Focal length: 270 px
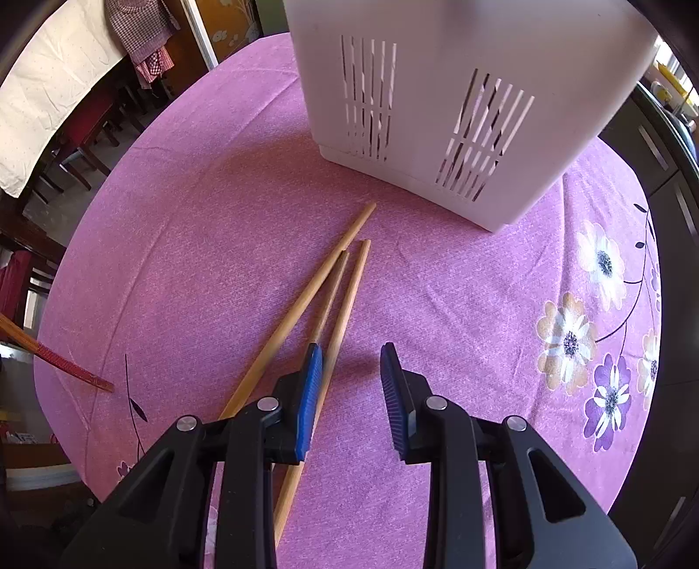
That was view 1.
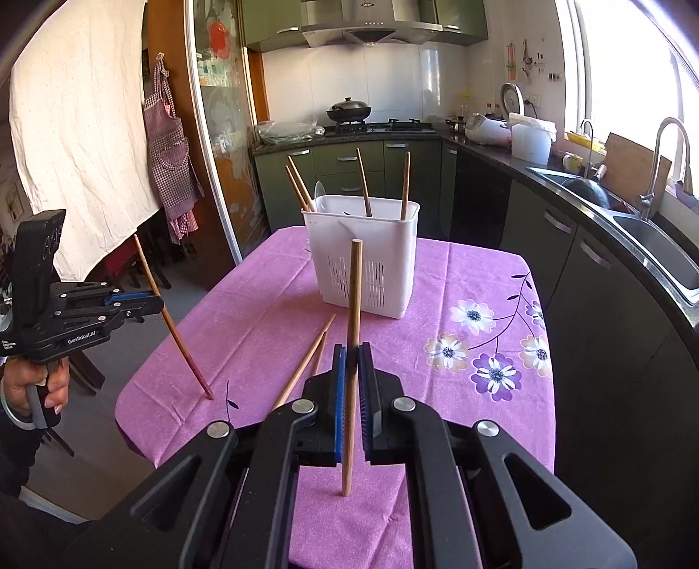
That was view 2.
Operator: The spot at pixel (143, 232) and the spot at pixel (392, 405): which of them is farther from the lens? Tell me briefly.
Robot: It's the spot at pixel (143, 232).
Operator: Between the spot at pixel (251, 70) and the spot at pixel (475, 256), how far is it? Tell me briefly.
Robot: Around 2.053 metres, point to point.
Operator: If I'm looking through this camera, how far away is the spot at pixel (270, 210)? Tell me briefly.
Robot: I'd say 1.857 metres.
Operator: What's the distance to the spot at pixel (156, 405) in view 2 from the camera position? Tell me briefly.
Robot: Maybe 0.283 metres.
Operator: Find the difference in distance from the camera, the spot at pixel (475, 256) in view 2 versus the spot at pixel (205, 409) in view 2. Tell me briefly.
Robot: It's 0.206 metres farther away.
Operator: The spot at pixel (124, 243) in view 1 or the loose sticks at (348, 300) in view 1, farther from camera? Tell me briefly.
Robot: That would be the spot at pixel (124, 243) in view 1.
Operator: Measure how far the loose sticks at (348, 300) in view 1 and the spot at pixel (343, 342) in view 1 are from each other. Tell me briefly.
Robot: The distance is about 0.021 metres.
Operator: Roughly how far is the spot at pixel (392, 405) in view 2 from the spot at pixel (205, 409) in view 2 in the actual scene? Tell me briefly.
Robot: roughly 0.305 metres
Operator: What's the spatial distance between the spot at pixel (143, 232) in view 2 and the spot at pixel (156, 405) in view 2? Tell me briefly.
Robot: Straight line: 1.953 metres.
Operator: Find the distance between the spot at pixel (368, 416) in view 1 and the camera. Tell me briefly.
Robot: The depth is 0.122 metres.
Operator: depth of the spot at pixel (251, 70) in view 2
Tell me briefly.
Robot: 1.416 metres.
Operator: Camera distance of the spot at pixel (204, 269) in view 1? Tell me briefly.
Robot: 0.148 metres from the camera.
